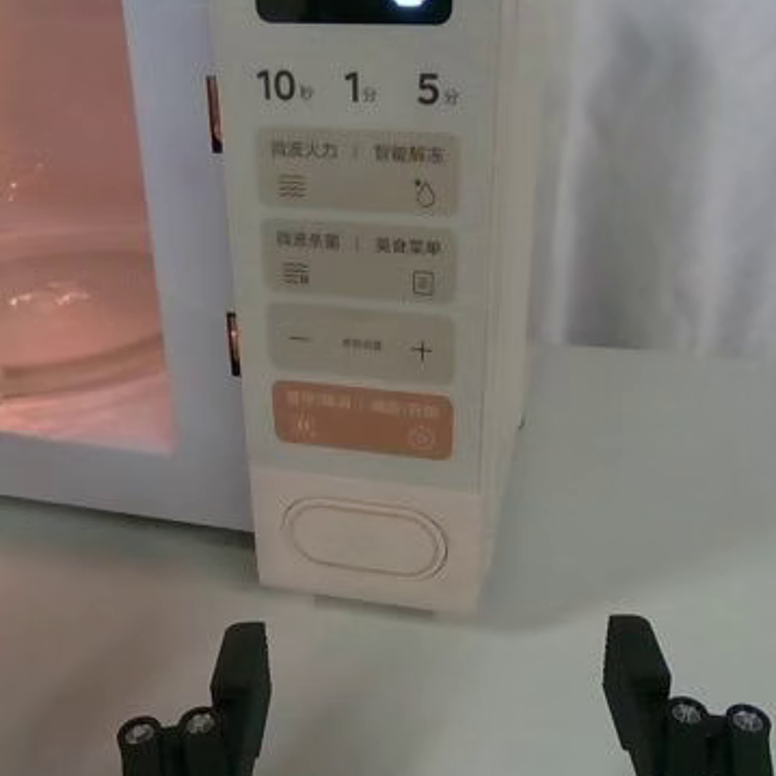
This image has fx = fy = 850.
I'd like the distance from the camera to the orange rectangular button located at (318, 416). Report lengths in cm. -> Maybe 27.3 cm.
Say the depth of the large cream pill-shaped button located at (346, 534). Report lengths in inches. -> About 11.5 in from the camera.
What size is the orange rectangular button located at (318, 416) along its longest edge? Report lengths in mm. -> around 57 mm
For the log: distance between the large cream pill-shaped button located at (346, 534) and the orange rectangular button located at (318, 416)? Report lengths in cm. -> The distance is about 4.6 cm.
